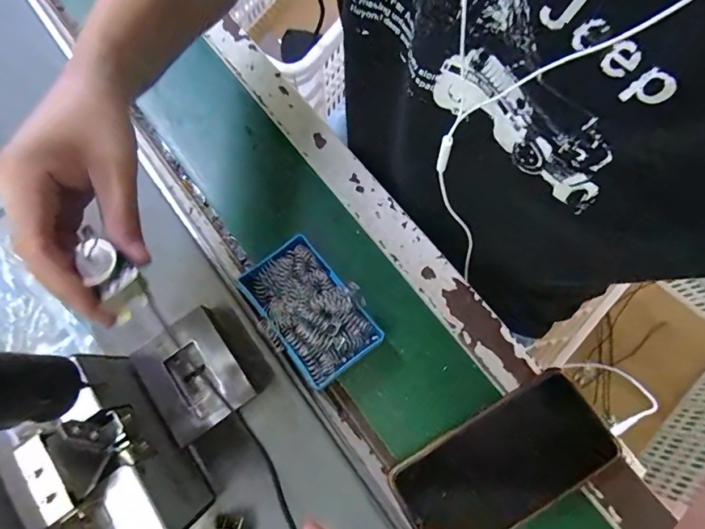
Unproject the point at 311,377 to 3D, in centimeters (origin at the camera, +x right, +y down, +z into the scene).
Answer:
(-3.3, 8.9, 32.5)

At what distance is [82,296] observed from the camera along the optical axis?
0.636 ft

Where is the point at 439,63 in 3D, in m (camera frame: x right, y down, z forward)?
(0.055, -0.131, 0.280)

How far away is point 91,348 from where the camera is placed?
11.27 inches

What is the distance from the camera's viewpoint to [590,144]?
243 mm

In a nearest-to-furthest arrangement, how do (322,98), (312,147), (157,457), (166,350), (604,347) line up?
(157,457) → (166,350) → (312,147) → (322,98) → (604,347)

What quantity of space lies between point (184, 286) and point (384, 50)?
24.2cm

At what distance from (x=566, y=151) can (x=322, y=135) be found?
0.228 meters

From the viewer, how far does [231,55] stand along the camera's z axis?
438 millimetres

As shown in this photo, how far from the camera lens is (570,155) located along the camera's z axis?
0.841 ft

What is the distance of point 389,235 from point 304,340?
12.7 centimetres

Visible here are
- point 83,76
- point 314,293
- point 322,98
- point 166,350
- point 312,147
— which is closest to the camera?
point 83,76

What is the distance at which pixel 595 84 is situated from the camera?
0.222m

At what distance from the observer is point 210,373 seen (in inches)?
11.89

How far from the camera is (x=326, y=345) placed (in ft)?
1.090

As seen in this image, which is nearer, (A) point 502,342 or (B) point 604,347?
(A) point 502,342

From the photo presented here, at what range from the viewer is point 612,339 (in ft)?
3.408

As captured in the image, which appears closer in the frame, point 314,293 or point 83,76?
point 83,76

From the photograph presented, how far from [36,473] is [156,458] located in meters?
0.067

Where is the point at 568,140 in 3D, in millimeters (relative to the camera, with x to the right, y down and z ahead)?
(121, -70, 250)

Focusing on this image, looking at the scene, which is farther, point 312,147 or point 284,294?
point 312,147

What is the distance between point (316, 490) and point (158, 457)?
124 mm

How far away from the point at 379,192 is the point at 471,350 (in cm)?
16.2
